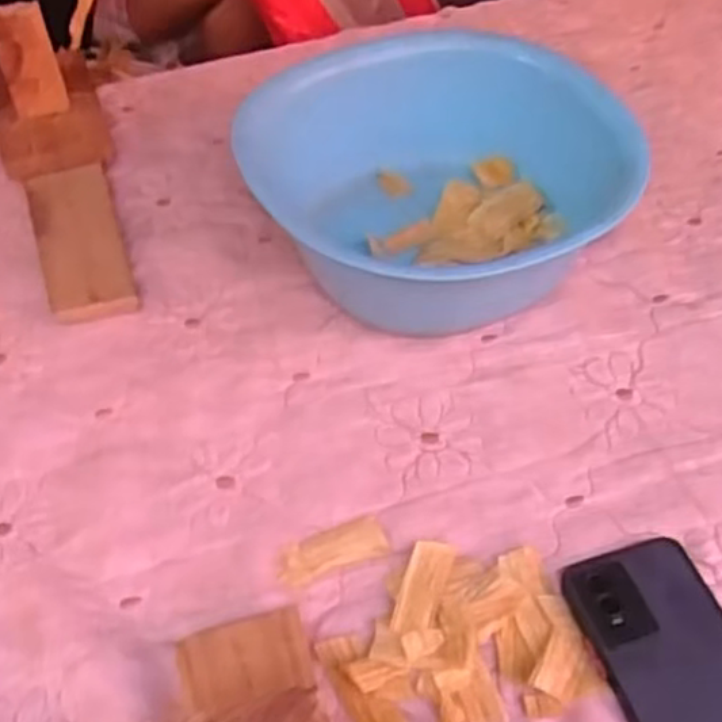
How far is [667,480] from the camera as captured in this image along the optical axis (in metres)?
0.586

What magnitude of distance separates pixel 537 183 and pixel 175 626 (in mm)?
428

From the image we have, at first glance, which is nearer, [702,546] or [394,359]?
[702,546]

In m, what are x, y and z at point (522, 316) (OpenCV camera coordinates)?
(0.117, -0.032, 0.680)

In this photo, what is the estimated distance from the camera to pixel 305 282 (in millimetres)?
701

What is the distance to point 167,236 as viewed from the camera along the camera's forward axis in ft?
2.434

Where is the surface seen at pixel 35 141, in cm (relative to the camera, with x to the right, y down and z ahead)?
(-26.1, -17.6, 76.2)

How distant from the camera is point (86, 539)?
56.5 cm

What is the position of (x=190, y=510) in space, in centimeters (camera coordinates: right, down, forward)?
(-10.5, 9.2, 57.8)

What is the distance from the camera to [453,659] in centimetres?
49.9

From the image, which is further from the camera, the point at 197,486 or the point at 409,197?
the point at 409,197

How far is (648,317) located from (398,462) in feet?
0.722

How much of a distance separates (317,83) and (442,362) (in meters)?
0.235

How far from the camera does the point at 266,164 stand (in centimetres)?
65.7

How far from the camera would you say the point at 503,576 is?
535 mm

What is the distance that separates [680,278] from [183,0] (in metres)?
0.655

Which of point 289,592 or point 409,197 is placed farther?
point 409,197

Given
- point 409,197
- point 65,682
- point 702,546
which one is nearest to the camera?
point 65,682

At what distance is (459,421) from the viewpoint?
618 millimetres

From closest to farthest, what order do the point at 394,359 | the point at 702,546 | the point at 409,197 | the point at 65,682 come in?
the point at 65,682 < the point at 702,546 < the point at 394,359 < the point at 409,197

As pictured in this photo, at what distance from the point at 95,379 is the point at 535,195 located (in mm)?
358

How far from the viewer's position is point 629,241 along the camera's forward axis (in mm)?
724

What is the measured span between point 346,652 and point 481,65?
17.25 inches
